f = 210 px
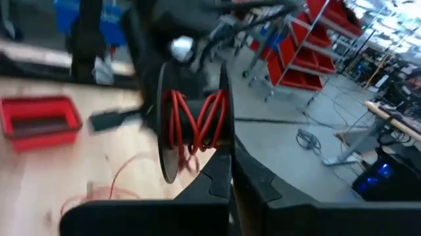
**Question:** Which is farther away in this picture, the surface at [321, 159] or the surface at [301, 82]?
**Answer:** The surface at [301, 82].

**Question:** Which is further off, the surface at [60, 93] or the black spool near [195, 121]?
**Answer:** The surface at [60, 93].

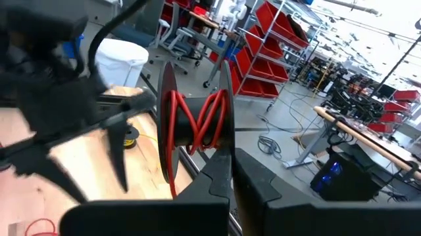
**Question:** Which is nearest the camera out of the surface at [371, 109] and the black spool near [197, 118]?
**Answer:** The black spool near [197, 118].

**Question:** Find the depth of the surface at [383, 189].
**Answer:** Approx. 1959 mm.

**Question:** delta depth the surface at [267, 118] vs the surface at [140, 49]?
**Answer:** Approx. 1696 mm.

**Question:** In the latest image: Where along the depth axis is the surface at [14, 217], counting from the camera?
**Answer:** Approx. 335 mm.

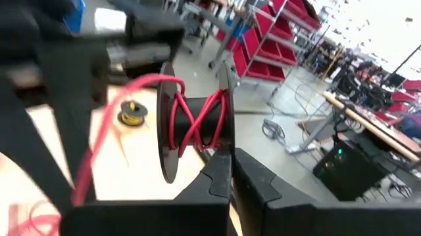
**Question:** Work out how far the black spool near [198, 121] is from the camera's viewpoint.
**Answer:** Approx. 112 mm.

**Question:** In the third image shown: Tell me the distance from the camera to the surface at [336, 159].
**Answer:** Approx. 2123 mm.

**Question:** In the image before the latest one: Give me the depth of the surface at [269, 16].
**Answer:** Approx. 2789 mm.

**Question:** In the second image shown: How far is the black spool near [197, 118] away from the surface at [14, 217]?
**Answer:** Approx. 403 mm.

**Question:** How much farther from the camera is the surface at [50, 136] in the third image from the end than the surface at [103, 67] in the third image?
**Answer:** 275 mm.

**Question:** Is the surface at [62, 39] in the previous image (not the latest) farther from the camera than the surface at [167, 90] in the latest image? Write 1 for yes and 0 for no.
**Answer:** 1

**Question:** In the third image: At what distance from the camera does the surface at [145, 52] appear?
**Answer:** Approx. 142 mm.

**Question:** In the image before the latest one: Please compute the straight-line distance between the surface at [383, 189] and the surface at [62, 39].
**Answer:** Approx. 2579 mm.

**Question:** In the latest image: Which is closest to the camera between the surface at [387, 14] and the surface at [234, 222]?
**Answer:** The surface at [234, 222].

